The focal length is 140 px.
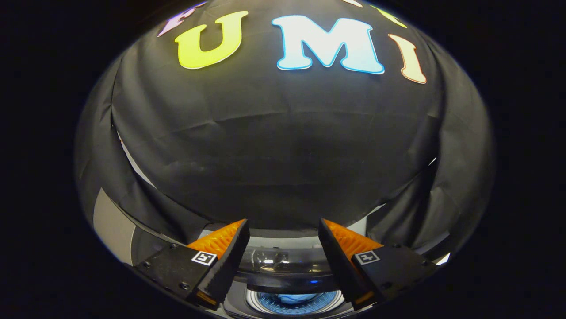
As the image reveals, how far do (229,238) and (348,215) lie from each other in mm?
997

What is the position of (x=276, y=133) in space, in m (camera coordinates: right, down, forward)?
(-0.040, -0.140, 0.532)

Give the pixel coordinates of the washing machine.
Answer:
(292,248)

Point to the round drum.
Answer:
[294, 302]

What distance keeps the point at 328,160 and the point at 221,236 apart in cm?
55.2

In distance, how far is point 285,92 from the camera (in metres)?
0.426

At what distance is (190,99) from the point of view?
0.421 metres

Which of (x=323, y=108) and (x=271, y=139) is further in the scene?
(x=271, y=139)

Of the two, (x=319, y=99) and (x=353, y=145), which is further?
(x=353, y=145)

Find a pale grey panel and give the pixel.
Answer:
(112, 226)

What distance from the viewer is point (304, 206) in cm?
80.5

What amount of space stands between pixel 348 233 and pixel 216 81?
59.2 centimetres

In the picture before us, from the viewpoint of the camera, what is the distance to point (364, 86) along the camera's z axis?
376mm

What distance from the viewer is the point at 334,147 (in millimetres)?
550

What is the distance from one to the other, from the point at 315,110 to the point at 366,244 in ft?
1.563

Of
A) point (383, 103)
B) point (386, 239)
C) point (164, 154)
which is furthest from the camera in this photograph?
point (386, 239)

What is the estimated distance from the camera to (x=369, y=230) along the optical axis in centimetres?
88.1

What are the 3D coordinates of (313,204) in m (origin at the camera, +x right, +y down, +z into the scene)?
(0.153, 0.251, 0.792)

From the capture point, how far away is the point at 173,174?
604mm

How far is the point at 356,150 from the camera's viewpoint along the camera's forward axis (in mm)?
555
